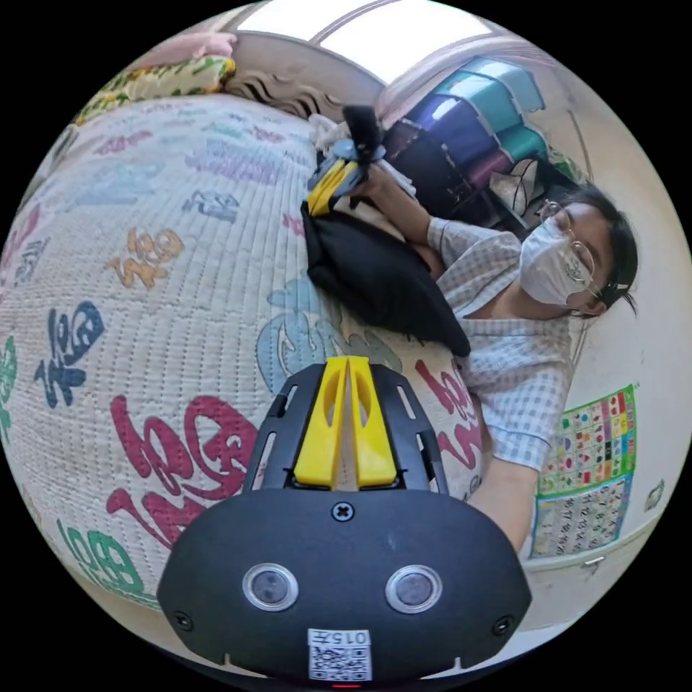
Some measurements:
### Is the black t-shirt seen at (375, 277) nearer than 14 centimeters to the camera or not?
no

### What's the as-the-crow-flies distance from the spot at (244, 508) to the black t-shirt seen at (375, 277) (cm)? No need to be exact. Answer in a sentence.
Between the spot at (244, 508) and the black t-shirt seen at (375, 277), the distance is 22 centimeters.

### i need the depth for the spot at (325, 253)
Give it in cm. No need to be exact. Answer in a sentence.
From where the picture was taken, the spot at (325, 253) is about 22 centimeters away.

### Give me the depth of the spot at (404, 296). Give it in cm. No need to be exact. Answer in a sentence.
The image puts the spot at (404, 296) at a depth of 23 centimeters.

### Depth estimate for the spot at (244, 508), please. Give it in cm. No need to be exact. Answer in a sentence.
The image puts the spot at (244, 508) at a depth of 4 centimeters.

